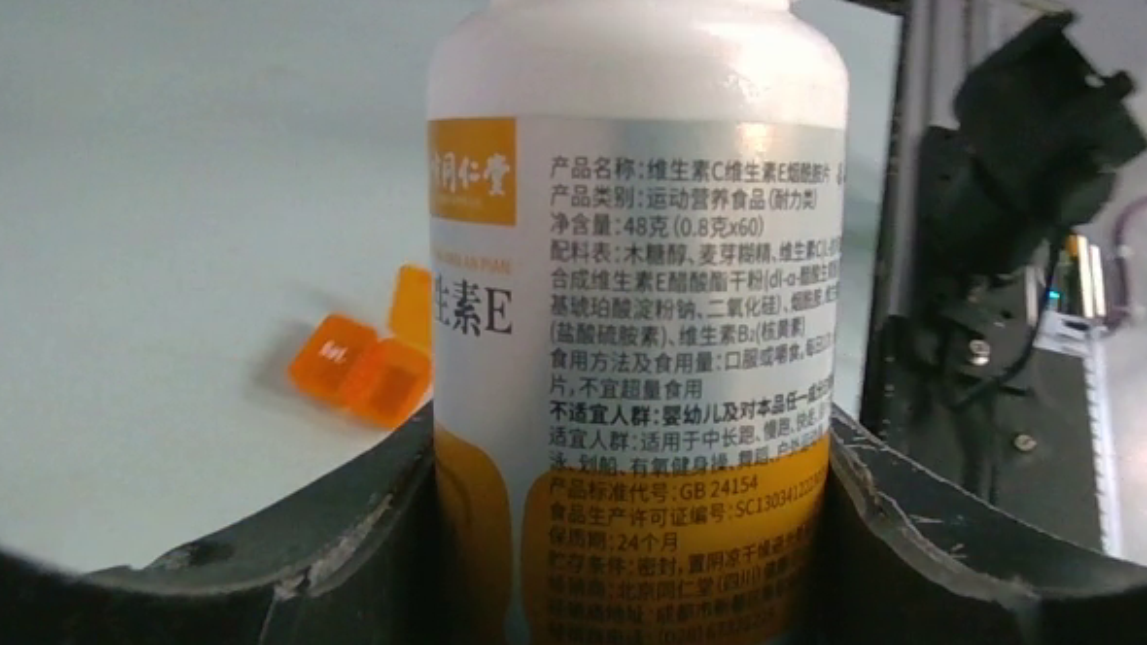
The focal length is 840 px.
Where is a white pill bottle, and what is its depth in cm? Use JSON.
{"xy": [638, 92], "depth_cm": 7.9}
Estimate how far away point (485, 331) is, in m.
0.087
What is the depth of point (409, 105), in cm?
52.5
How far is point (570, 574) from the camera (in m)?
0.087
